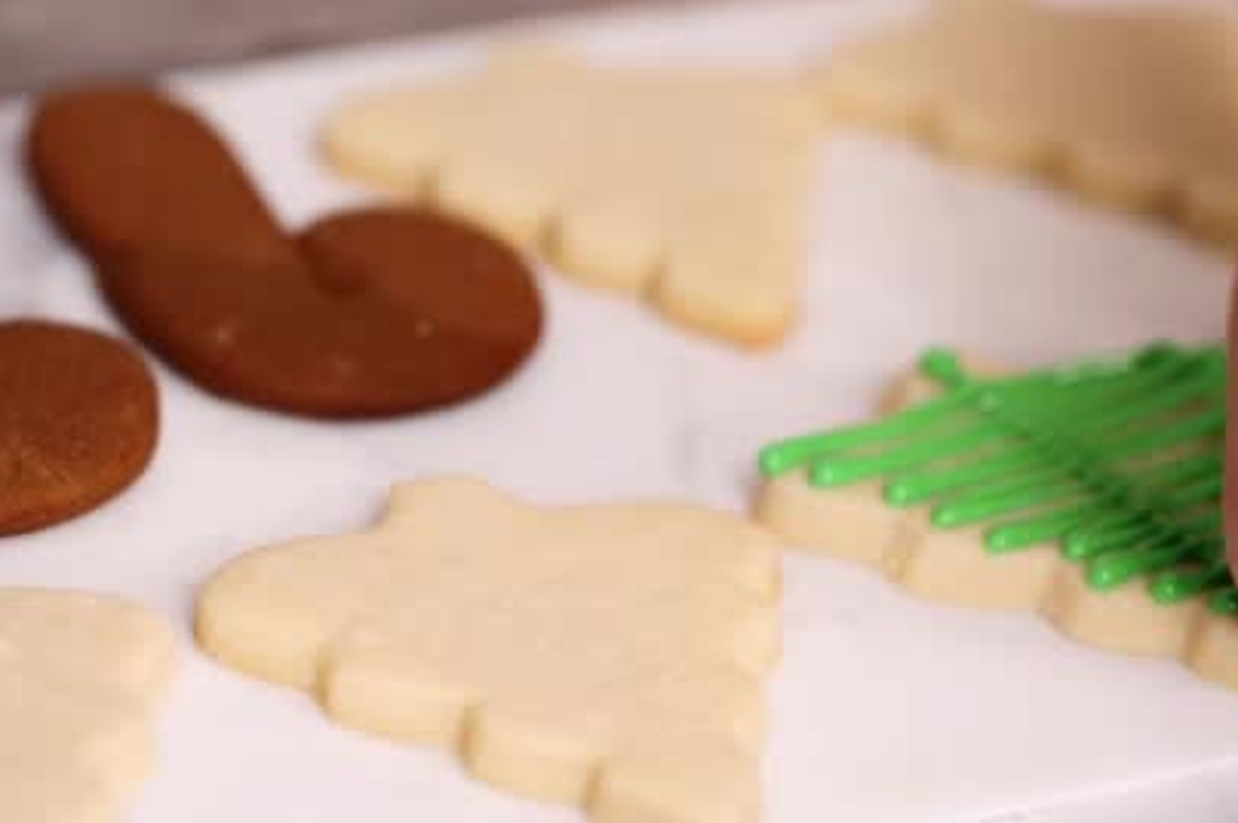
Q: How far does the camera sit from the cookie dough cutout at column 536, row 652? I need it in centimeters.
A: ~39.9 cm.
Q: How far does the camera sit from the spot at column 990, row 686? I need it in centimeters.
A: ~41.0 cm.
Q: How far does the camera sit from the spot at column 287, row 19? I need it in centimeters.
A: ~57.0 cm.
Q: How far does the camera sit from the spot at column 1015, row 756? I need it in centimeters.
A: ~40.0 cm.
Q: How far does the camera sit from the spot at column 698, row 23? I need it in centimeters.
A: ~54.0 cm.
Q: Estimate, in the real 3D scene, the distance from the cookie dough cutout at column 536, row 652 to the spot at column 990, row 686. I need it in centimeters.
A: ~6.0 cm.
